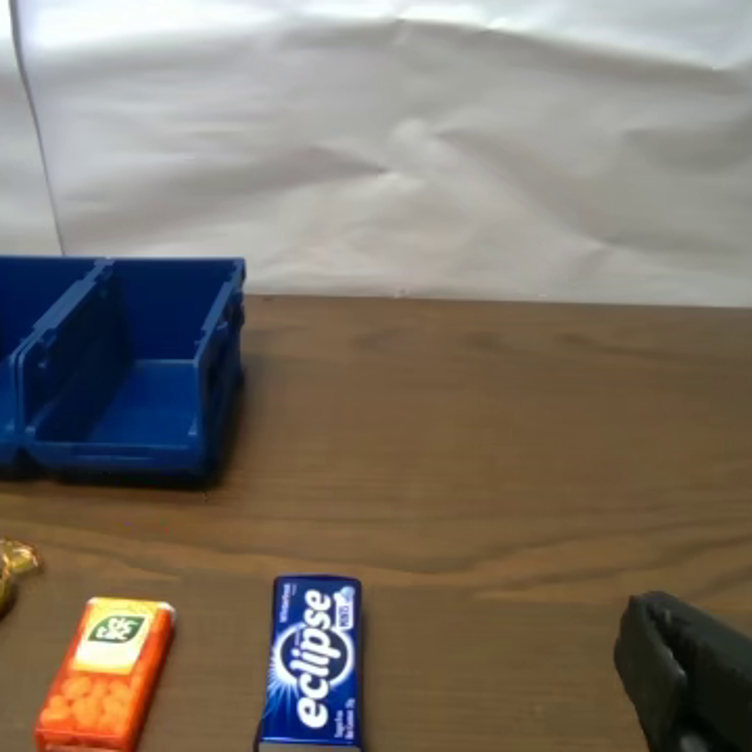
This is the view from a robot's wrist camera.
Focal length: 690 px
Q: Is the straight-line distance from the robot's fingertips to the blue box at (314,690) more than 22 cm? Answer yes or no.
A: No.
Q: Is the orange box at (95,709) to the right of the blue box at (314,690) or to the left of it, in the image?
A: Left.
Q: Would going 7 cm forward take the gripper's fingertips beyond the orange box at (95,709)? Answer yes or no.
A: No.
